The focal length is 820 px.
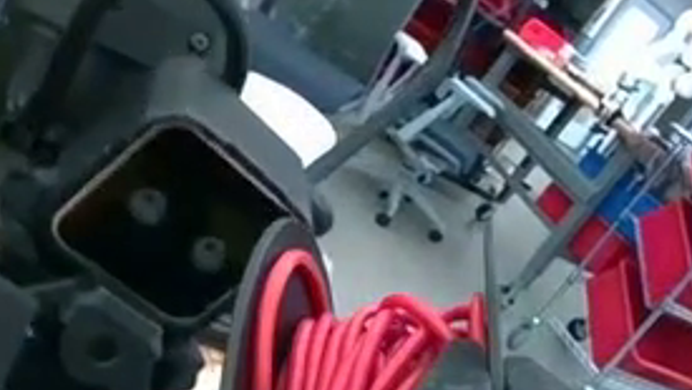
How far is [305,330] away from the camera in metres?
0.114

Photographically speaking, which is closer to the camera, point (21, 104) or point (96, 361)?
point (96, 361)

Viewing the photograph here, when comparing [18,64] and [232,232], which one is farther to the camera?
[18,64]

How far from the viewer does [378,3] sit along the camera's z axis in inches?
121.46

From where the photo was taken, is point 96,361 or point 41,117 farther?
point 41,117

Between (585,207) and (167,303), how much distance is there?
3.400 m

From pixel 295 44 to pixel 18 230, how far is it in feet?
9.703

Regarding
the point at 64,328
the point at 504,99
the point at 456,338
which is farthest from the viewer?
the point at 504,99

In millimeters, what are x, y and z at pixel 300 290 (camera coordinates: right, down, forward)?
(-6, 14, 120)

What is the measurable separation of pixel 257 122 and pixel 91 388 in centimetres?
7.5

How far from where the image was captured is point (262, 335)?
0.353 feet

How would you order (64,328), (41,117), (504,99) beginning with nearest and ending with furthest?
(64,328)
(41,117)
(504,99)

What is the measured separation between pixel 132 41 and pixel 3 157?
48 mm

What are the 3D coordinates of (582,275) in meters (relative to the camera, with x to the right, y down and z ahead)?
(1.009, 0.342, 3.388)

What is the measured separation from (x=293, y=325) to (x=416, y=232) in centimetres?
368.1

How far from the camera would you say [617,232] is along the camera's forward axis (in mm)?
3297

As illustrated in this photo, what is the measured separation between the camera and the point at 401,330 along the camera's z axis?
0.112 metres

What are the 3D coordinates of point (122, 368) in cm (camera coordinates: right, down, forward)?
(-4.8, 3.8, 17.9)

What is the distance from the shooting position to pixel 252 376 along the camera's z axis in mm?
106

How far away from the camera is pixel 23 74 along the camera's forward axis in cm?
23.3

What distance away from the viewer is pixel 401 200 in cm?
398.3

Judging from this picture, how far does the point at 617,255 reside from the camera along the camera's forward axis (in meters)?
3.262

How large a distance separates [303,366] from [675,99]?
11.337 ft
